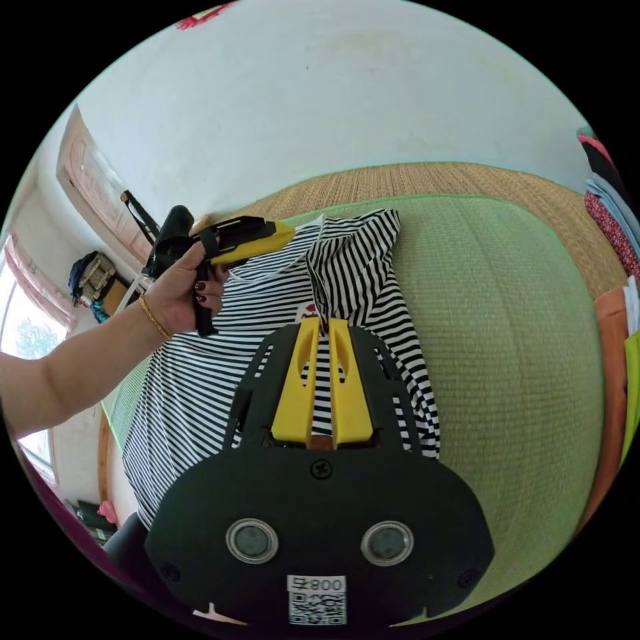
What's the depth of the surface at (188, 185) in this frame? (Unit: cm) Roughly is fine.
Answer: 66 centimeters
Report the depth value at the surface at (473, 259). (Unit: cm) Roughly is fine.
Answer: 22 centimeters
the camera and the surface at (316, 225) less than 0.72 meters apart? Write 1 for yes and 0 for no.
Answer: 1
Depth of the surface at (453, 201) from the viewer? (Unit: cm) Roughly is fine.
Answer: 30 centimeters
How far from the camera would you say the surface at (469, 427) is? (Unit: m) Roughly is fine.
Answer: 0.13 meters
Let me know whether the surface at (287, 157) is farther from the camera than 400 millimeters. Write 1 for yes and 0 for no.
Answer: 1
